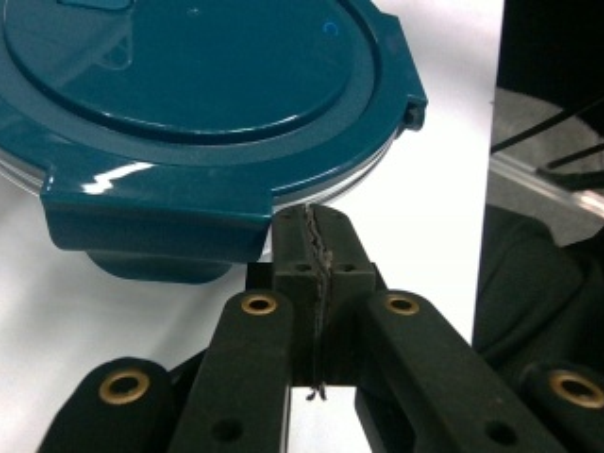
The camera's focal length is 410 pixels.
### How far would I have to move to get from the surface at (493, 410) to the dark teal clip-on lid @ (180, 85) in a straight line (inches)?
4.0 in.

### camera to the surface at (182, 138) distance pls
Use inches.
4.0 in.

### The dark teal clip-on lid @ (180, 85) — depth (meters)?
0.110 m.

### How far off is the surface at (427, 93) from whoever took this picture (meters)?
0.260 m.

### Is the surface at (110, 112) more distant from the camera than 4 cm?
Yes.

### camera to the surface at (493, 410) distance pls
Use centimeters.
5.3 cm.

